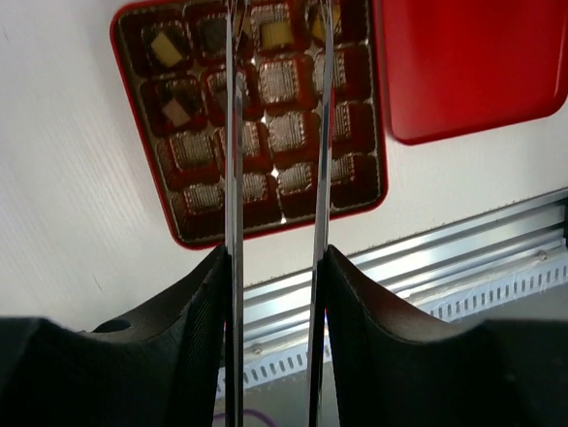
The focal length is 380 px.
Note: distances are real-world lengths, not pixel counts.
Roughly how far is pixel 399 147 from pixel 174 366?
0.343 meters

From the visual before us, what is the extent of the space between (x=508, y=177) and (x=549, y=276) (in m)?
0.156

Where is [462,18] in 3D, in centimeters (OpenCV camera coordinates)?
(15.9, -17.2, 33.2)

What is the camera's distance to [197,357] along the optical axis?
0.081 meters

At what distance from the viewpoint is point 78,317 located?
14.78 inches

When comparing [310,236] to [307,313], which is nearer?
[310,236]

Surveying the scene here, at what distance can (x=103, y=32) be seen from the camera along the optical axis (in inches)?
11.41

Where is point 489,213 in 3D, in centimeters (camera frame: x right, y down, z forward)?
(22.6, -0.1, 41.5)

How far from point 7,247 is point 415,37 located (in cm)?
40.9

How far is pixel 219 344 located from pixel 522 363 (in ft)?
0.293

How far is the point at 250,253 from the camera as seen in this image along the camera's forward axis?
38.2 centimetres

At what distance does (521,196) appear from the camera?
1.357ft

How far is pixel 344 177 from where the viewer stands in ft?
1.112

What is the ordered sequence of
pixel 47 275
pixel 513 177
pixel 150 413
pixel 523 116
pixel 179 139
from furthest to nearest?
pixel 513 177, pixel 523 116, pixel 47 275, pixel 179 139, pixel 150 413

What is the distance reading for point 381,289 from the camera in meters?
0.101

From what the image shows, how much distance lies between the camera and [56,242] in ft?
1.128

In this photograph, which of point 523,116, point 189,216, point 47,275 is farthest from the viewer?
point 523,116

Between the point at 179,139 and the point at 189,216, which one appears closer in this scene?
the point at 179,139

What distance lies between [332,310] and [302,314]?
0.319m

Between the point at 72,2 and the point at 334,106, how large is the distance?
8.40 inches

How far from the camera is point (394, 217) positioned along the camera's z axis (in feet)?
1.300

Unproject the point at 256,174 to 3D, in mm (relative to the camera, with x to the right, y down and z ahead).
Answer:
(-22, -32, 309)

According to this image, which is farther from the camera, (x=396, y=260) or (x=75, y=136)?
(x=396, y=260)
